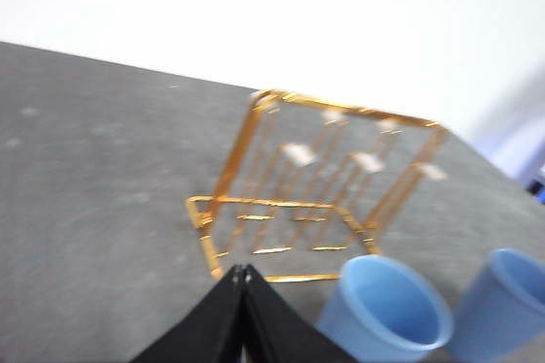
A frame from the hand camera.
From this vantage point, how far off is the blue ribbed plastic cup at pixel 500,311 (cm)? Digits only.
40.8
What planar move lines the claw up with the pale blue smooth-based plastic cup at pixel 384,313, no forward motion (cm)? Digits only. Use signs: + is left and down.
[-11.7, 15.1]
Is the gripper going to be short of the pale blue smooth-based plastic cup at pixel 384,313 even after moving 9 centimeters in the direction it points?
Yes.
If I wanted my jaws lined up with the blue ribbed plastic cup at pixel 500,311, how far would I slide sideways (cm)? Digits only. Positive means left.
-23.9
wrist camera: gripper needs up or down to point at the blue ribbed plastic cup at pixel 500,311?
down
